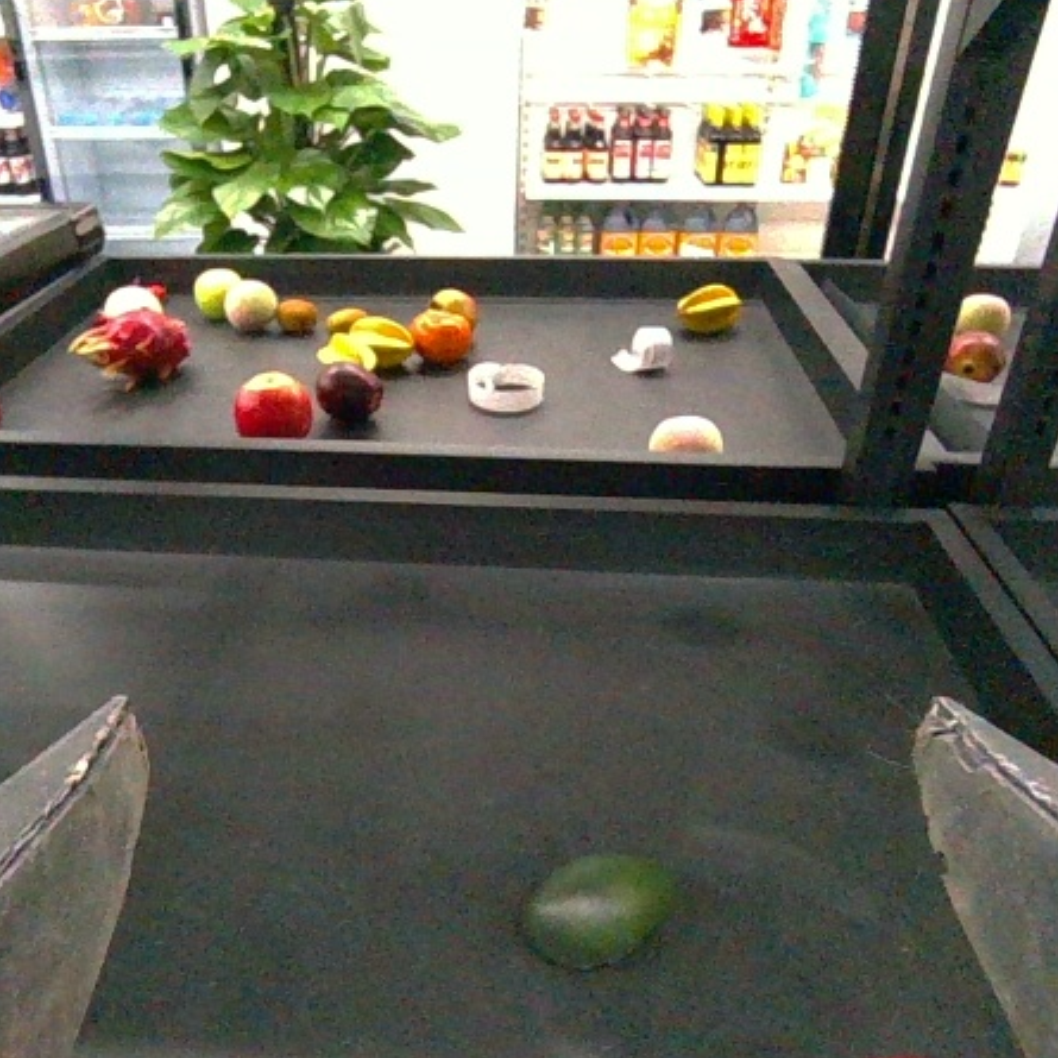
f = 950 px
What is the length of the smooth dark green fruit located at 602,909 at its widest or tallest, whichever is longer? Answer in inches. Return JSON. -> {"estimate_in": 4}
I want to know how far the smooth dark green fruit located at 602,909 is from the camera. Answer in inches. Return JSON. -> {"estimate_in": 21}
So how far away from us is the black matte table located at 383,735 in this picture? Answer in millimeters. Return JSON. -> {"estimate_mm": 715}
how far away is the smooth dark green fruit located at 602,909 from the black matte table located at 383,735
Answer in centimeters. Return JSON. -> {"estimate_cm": 23}
